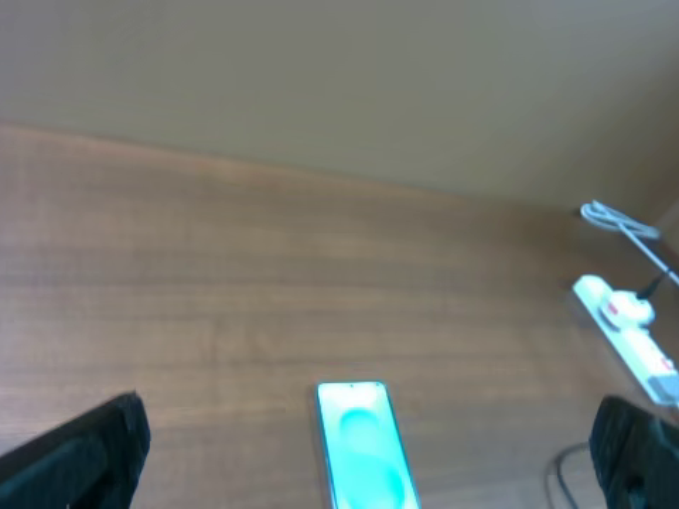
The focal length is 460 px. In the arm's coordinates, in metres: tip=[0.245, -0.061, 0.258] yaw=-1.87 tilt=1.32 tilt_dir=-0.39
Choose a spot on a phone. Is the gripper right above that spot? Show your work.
Phone: at (371, 482)
Where the gripper would land: below the picture
Gap right in the picture ≈ 0.098 m
Gap up in the picture ≈ 0.103 m
Picture right, in the arm's axes = (cos(yaw), sin(yaw)) = (cos(-1.87), sin(-1.87)) = (-0.295, -0.956)
Picture up, in the arm's axes = (-sin(yaw), cos(yaw)) = (0.956, -0.295)
Move = gap right × picture right + gap up × picture up = 0.098 × (-0.295, -0.956) + 0.103 × (0.956, -0.295) = (0.070, -0.124) m
New position = tip + move = (0.245, -0.061) + (0.070, -0.124) = (0.315, -0.185) m
Distance to move = √(0.070² + (-0.124)²) = 0.142 m
Lined up (within 0.02 m)? 0.142 ≥ 0.02, so no
